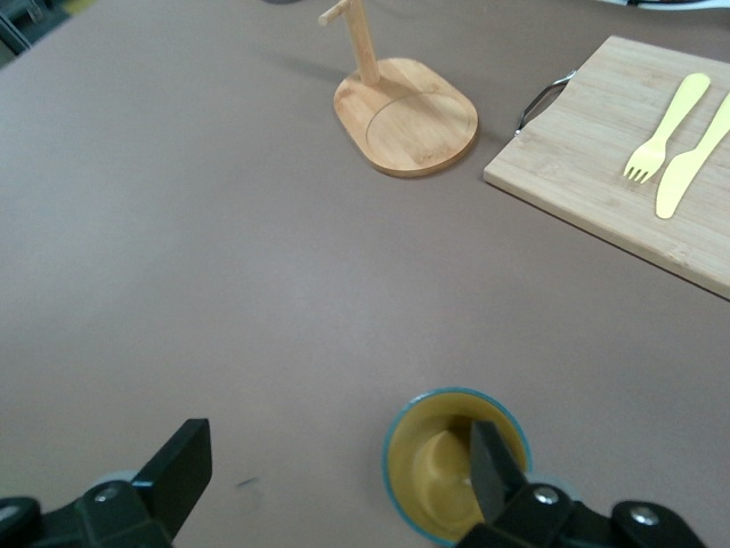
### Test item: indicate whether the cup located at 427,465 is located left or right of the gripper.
Right.

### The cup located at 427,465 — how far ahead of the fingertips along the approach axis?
About 102 mm.

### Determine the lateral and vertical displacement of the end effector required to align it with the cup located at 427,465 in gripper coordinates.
Right 46 mm, then down 62 mm.

